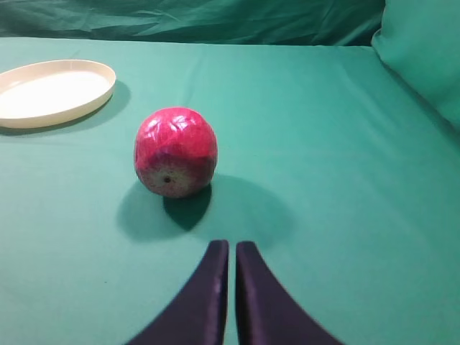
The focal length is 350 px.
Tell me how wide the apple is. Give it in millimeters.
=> 73 mm.
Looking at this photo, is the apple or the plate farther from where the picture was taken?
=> The plate.
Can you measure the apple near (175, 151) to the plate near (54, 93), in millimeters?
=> 325 mm.
